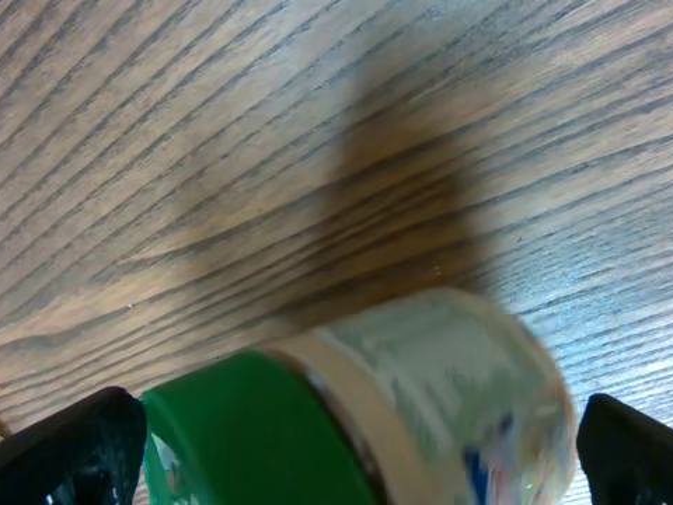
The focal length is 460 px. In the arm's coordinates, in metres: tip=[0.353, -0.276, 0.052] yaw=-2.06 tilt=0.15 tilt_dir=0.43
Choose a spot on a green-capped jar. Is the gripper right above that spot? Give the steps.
Green-capped jar: at (368, 400)
Spot straight below the gripper: (350, 414)
Error right in the image: about 0.004 m
Error up in the image: about 0.007 m
Image right, in the arm's axes = (cos(yaw), sin(yaw)) = (cos(-2.06), sin(-2.06)) = (-0.470, -0.883)
Image up, in the arm's axes = (-sin(yaw), cos(yaw)) = (0.883, -0.470)
Move = error right * image right + error up * image up = 0.004 * (-0.470, -0.883) + 0.007 * (0.883, -0.470) = (0.004, -0.007) m
New position = tip + move = (0.353, -0.276) + (0.004, -0.007) = (0.357, -0.283) m
Distance to move = sqrt(0.004^2 + (-0.007)^2) = 0.008 m
Lined up (within 0.02 m)? 0.008 < 0.02, so yes
